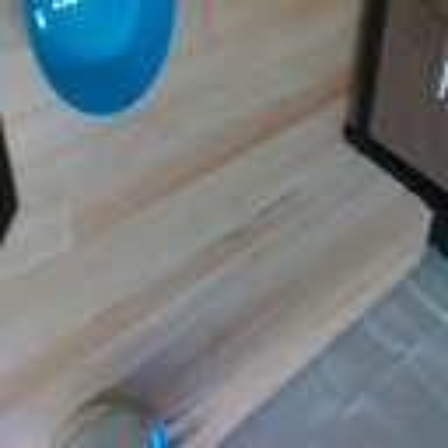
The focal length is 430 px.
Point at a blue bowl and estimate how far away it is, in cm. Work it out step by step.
Pixel: (99, 57)
Opposite edges: (36, 57), (162, 57)
Span in pixels = 162 - 36 = 126 px
Real span ≈ 9.5 cm
Depth = focal length · real span / span in pixels = 430 · 9.5 / 126 = 32.4 cm
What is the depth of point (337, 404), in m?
0.784
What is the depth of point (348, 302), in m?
0.782
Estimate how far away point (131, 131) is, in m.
0.386
